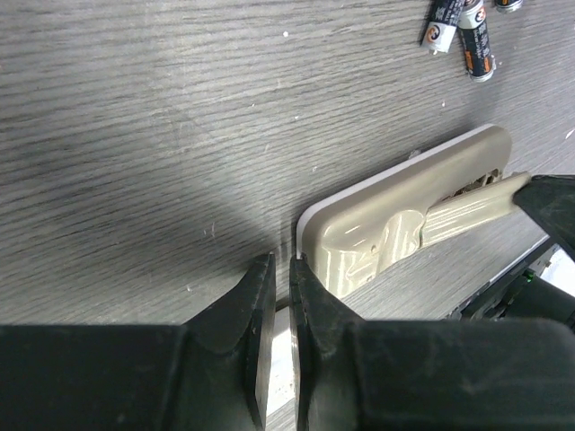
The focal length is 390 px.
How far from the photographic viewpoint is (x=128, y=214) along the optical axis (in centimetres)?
10.4

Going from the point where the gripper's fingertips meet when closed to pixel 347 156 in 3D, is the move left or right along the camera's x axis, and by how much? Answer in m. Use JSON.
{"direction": "right", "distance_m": 0.027}

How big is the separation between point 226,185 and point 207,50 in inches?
1.57

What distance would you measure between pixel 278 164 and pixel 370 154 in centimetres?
4.8

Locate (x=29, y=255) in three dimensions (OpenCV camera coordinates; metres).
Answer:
(-0.062, 0.010, 0.093)

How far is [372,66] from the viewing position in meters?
0.14

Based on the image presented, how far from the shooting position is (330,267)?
0.15m

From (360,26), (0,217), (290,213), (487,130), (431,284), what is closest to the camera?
(0,217)

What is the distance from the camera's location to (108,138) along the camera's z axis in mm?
91

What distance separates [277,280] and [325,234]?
1.32 inches

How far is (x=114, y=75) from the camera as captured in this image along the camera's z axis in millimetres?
86

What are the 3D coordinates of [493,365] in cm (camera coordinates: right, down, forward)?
(1.7, 1.3, 3.2)

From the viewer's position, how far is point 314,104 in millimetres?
127

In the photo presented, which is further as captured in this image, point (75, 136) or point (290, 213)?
point (290, 213)

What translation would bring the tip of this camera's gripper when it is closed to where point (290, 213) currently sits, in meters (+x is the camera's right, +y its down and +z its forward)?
(0.005, -0.020, -0.004)

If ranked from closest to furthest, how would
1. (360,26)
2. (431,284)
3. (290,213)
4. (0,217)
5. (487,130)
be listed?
(0,217) < (360,26) < (290,213) < (487,130) < (431,284)

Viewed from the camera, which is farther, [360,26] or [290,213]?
[290,213]

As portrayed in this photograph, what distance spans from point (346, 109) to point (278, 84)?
33 millimetres

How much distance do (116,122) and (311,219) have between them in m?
0.08

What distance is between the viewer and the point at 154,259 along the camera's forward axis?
11.7 cm

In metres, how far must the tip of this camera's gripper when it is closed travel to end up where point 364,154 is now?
0.06

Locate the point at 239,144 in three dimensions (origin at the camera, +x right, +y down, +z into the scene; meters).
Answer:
(-0.014, -0.021, 0.116)

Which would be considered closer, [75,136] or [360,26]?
[75,136]

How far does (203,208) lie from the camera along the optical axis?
11.9 cm

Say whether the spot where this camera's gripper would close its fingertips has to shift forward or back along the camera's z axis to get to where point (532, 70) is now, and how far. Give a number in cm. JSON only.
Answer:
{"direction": "forward", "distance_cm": 6.8}

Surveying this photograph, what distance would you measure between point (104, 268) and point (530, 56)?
0.23 meters

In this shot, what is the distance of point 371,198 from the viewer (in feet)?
0.49
